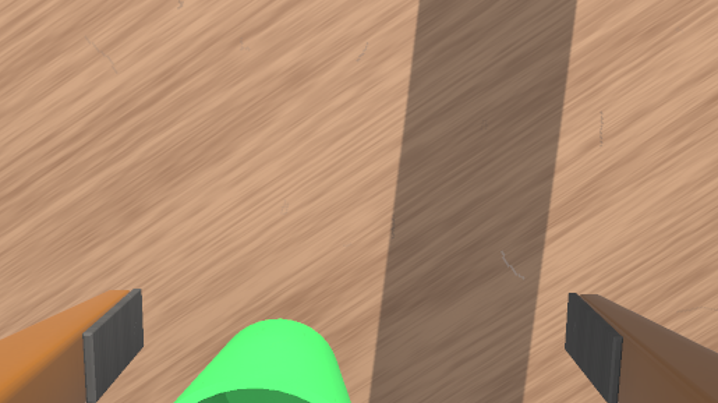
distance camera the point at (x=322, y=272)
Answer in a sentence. The z-distance from the camera to the point at (x=322, y=272) is 10.4 in.
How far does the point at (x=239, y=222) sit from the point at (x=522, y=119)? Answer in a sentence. The straight-line distance between the point at (x=522, y=119) and the point at (x=239, y=222) is 4.4 in.
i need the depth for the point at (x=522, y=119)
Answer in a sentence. The point at (x=522, y=119) is at a depth of 10.1 in.
